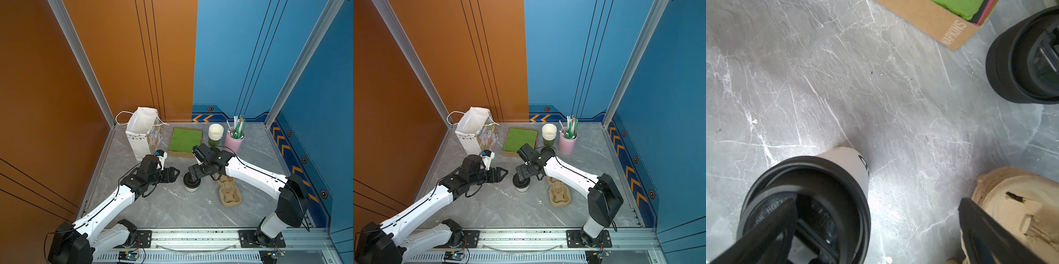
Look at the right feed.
**Question:** Give the straight-line distance between the carrier at (1045, 212) and the tool tip. (Unit: centimetres) Answer in a sentence.
**Answer:** Measured at the fingertips, my distance to the carrier at (1045, 212) is 20.0 cm.

